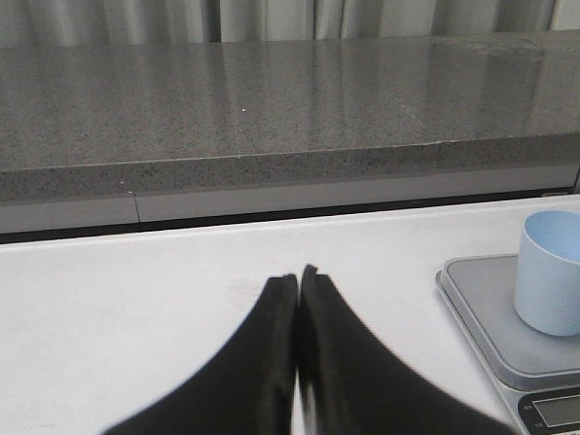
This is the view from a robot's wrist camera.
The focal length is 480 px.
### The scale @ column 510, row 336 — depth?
About 0.394 meters.

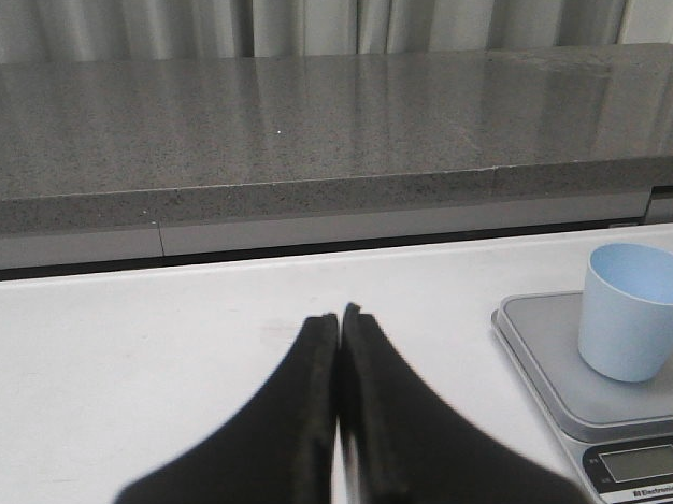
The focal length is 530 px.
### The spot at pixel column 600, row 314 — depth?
About 0.377 meters.

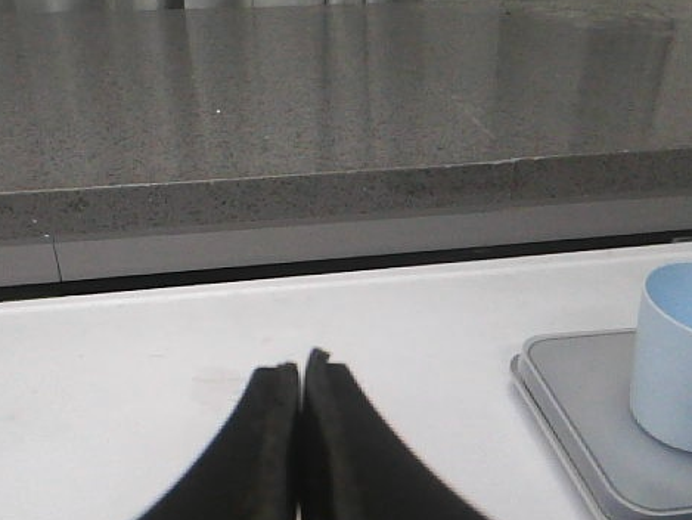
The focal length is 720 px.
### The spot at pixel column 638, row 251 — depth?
About 0.662 meters.

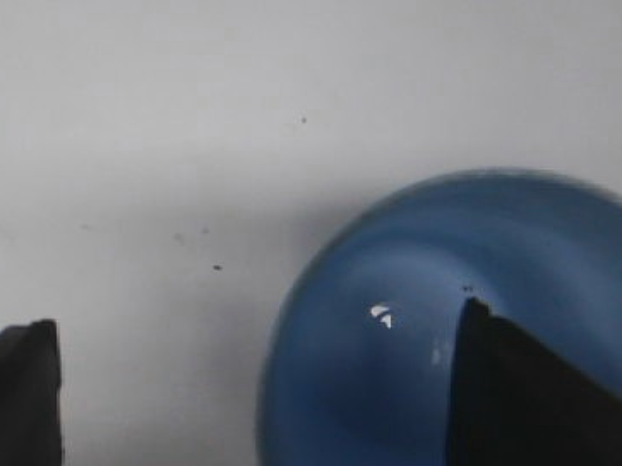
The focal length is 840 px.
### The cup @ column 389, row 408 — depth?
About 0.205 meters.

